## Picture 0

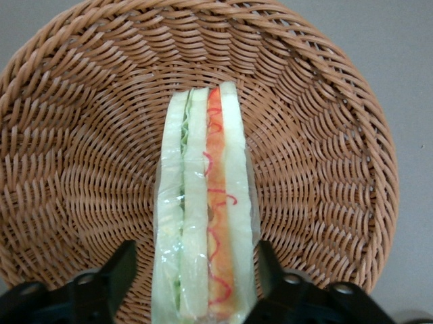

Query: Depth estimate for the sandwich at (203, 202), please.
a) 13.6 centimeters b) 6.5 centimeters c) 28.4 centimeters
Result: a)
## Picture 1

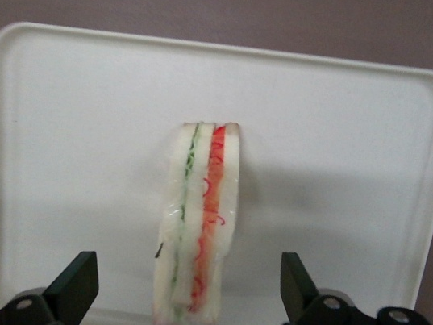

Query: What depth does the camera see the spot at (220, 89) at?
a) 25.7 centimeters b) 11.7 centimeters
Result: a)
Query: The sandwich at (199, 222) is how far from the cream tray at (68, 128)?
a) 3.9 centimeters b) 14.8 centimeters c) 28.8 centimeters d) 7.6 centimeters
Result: b)
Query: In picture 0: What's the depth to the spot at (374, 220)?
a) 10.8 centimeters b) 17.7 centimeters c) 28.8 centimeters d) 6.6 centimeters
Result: b)
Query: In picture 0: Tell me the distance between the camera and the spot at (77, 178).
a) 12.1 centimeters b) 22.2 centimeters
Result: b)
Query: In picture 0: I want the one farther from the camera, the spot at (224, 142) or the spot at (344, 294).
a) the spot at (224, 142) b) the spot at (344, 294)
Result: a)
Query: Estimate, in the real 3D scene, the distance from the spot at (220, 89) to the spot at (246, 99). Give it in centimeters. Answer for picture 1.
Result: 2.3 centimeters
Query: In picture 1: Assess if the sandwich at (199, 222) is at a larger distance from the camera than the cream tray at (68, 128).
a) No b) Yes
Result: a)
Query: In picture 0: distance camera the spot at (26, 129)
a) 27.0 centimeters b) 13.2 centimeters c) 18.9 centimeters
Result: c)
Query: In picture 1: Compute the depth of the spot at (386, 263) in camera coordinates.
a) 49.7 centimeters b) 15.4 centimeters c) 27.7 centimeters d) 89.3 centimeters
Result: c)
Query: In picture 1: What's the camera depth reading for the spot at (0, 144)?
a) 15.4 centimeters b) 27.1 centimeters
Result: b)
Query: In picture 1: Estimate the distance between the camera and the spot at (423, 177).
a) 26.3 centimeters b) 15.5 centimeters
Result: a)
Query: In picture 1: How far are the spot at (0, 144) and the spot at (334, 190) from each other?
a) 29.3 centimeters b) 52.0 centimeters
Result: a)
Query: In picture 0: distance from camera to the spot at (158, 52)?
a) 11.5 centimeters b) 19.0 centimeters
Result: b)
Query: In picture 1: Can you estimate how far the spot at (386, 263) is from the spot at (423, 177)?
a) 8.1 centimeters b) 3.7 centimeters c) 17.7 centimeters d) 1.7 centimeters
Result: a)
